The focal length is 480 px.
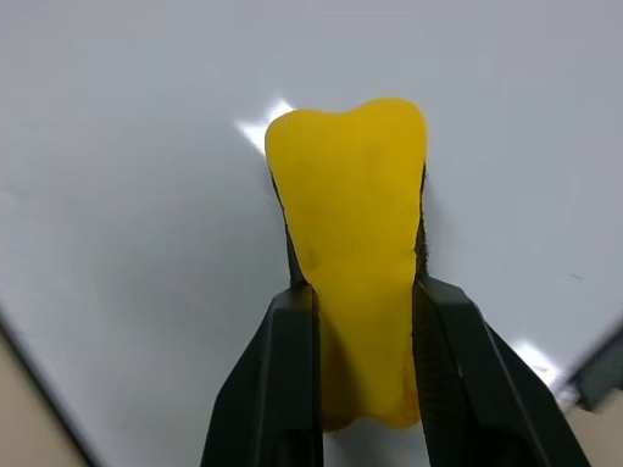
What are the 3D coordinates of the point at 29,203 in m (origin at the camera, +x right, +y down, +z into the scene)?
(-0.091, -0.010, 0.156)

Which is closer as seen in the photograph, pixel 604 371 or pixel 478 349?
pixel 478 349

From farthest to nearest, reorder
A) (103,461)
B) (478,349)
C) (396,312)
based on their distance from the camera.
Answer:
(103,461)
(396,312)
(478,349)

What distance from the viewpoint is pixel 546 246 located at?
131 mm

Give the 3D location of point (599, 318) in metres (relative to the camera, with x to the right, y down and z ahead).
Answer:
(0.076, 0.023, 0.125)

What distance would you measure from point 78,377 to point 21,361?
0.020m

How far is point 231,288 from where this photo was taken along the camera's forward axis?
0.456 ft

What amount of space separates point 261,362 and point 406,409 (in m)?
0.038

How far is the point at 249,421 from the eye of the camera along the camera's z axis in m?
0.065

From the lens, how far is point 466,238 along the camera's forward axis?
0.444 ft

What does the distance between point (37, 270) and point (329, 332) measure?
105 mm

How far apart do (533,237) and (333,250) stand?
0.067 metres

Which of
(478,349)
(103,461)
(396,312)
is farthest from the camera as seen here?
(103,461)

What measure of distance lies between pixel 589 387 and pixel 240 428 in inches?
3.96

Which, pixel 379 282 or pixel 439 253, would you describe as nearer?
pixel 379 282

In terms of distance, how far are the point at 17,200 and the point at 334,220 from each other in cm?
11.6

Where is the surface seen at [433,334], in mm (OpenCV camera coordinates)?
(20, 17, 79)

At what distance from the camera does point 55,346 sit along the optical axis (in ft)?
0.470

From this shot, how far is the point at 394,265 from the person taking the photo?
0.318ft

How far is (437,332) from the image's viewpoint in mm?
78

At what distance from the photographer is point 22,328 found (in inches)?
5.75

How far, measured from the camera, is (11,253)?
15.2cm

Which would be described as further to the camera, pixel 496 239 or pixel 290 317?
pixel 496 239
